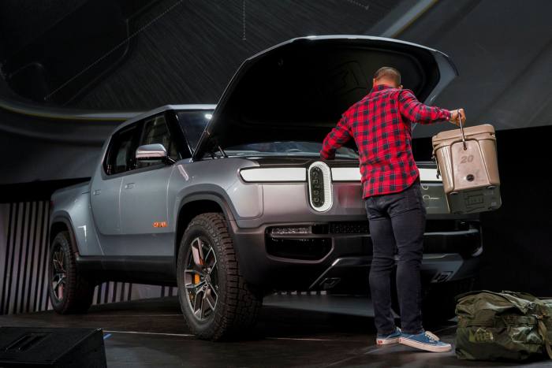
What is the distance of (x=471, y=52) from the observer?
6.19m

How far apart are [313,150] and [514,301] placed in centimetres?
194

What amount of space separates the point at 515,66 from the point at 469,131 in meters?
2.70

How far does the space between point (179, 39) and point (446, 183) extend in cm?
539

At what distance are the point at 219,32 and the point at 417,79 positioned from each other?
378cm

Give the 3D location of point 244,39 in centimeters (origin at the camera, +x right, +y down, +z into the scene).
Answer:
(-35, -163, 769)

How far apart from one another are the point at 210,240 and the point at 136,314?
258 cm

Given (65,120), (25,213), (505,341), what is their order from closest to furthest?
(505,341)
(65,120)
(25,213)

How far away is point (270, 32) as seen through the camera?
24.6 ft

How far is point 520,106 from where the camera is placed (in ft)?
19.2

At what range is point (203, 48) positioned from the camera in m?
8.08

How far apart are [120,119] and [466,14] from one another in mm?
4470

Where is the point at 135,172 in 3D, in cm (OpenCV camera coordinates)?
(-107, -8, 521)

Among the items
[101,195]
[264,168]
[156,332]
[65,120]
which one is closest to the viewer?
[264,168]

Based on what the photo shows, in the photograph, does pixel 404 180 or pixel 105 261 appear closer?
pixel 404 180

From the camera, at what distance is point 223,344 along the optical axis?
4004 mm

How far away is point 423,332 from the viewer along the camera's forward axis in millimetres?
3678

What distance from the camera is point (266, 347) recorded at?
3912mm

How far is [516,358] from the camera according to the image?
10.6ft

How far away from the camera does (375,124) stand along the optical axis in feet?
12.6

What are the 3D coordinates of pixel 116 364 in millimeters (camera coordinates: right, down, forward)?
(-819, 926, 3512)

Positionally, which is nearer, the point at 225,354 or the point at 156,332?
the point at 225,354

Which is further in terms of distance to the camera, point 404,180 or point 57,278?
point 57,278
